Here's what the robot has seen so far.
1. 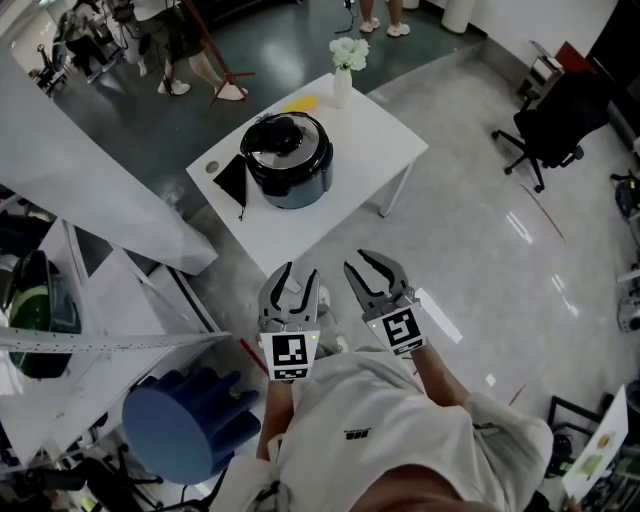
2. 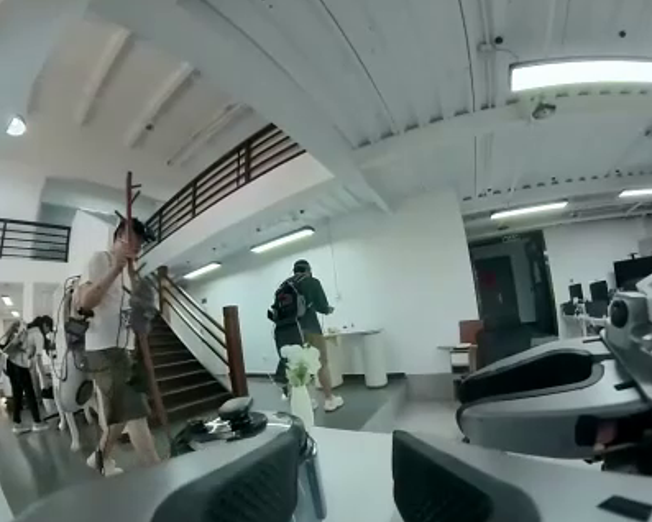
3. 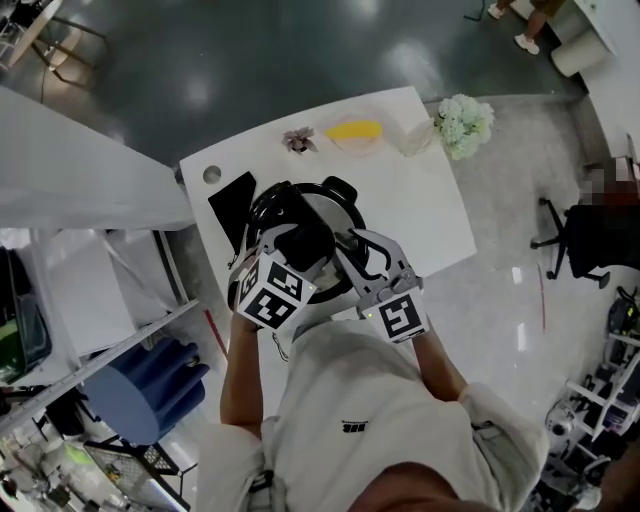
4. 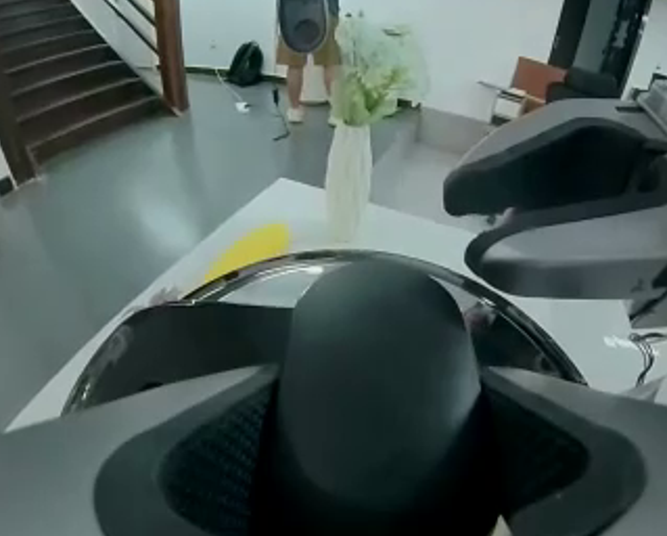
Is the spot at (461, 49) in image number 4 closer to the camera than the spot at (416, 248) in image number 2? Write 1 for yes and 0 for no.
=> 1
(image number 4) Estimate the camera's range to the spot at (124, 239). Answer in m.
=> ~1.32m
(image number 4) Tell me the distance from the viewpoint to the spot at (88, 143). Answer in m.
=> ~1.90m
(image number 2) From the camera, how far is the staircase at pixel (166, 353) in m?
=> ~3.04m
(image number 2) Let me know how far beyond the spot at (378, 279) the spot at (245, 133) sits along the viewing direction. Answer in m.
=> ~2.23m
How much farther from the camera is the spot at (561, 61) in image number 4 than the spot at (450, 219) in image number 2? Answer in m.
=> 0.94m
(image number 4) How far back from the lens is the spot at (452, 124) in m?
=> ~2.60m
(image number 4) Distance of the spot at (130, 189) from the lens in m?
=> ~1.58m
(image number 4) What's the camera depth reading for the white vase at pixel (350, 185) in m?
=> ~0.47m
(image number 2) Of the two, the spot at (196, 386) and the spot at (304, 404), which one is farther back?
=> the spot at (196, 386)
